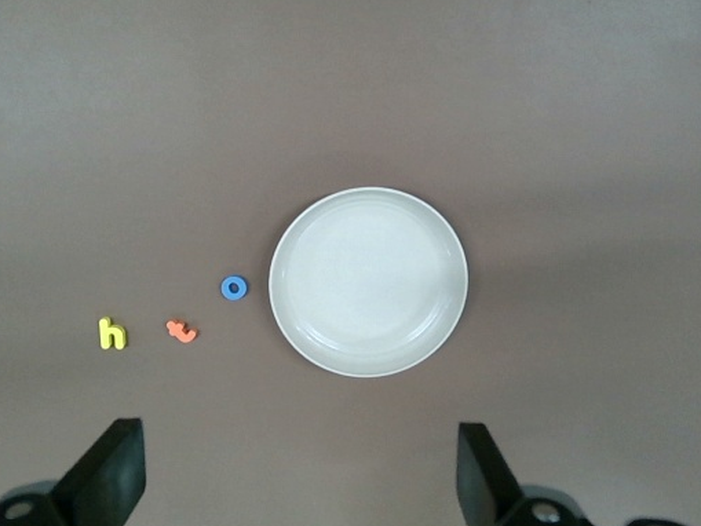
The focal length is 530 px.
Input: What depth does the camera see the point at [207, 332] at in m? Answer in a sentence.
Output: I'd estimate 0.560 meters.
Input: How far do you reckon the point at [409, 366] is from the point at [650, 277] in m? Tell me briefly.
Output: roughly 0.275 meters
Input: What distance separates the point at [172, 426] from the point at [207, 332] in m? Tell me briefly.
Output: About 0.118 meters apart.
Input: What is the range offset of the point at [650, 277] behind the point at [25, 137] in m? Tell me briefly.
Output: Just about 0.077 meters.
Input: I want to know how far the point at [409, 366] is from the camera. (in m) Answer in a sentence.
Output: The point at [409, 366] sits about 0.585 meters away.
